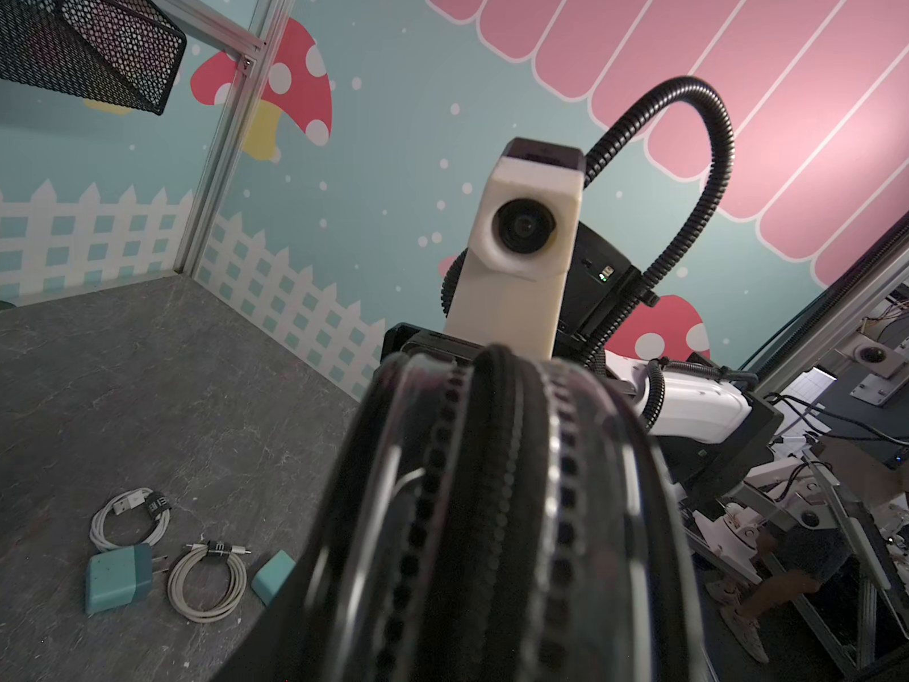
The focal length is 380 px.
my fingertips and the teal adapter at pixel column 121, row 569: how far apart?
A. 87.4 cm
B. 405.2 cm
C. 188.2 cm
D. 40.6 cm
D
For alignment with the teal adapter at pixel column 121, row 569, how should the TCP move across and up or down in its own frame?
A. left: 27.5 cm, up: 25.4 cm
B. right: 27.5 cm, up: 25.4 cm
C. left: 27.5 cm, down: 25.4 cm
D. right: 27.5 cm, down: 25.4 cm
C
